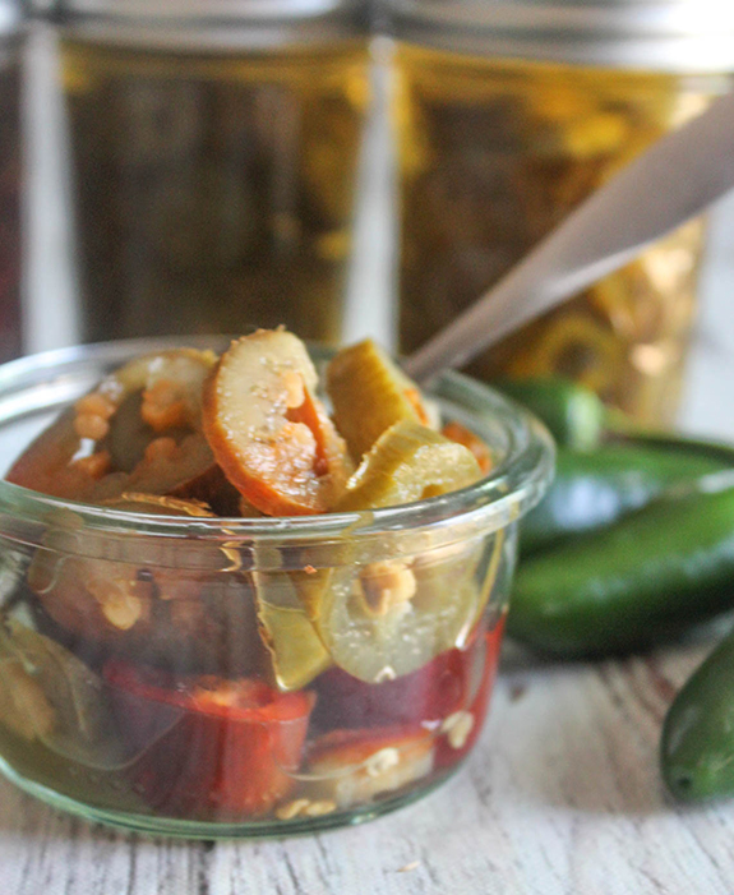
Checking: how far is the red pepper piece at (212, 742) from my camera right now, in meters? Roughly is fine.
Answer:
0.23 meters.
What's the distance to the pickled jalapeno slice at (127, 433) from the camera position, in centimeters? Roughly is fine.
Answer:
24 centimeters.
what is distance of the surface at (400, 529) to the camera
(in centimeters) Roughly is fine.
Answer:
23 centimeters.
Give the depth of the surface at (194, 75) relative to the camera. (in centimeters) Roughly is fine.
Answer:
35 centimeters.
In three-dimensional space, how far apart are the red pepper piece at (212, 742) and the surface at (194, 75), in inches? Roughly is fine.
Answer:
7 inches.
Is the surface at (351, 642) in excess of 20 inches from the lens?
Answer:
No.
